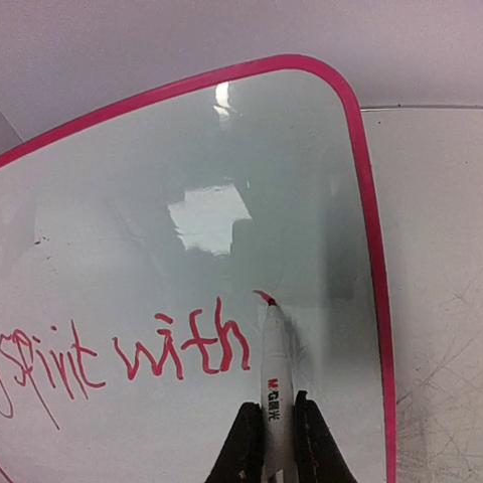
1. Distance from the jaw tips to the white marker located at (277, 367) along the approach axis, in centimetres? Tell me briefly.
Still 1.2 cm.
2. whats the distance to the short fresh red stroke located at (263, 295) from the gripper fingers
Give it in centimetres. Answer in a sentence.
It measures 5.9 cm.
3. What's the tool-frame vertical offset between the gripper's line and the white marker located at (277, 367), in centimetres? Tell me briefly.
Roughly 0.9 cm up.
4. What lateral correction lines the TCP up with the white marker located at (277, 367), in centimetres? Tell me briefly.
0.2 cm to the left.
